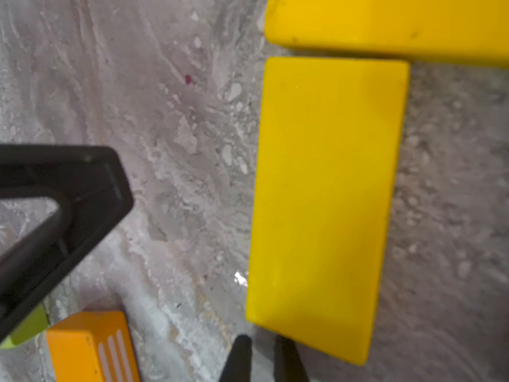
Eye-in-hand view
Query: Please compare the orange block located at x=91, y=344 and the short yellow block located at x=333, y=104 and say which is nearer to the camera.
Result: It's the short yellow block.
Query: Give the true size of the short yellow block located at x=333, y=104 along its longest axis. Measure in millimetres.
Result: About 60 mm.
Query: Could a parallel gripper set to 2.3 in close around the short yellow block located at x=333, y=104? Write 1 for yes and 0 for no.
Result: 1
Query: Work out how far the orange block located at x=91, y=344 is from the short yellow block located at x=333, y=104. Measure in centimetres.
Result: I get 10.9 cm.
